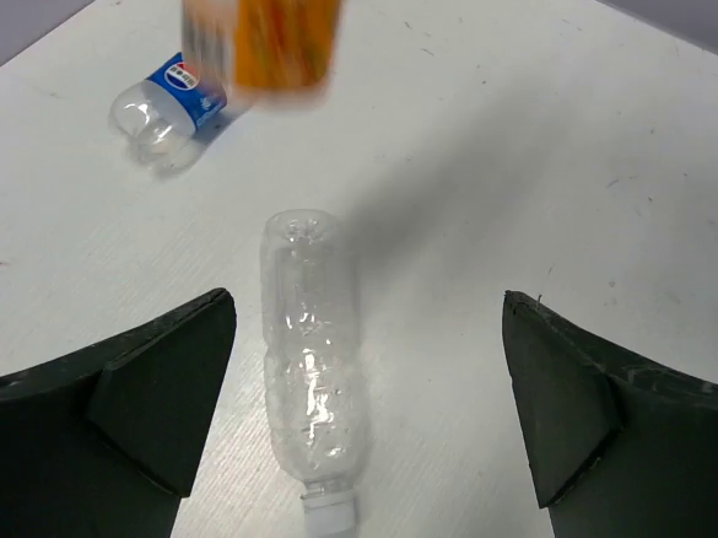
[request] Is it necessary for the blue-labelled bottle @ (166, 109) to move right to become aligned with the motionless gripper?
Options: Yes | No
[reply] Yes
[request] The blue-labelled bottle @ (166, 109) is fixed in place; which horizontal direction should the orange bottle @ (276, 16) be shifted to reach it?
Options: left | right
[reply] left
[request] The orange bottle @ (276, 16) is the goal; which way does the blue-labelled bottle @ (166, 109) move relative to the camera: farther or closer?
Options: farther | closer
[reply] closer
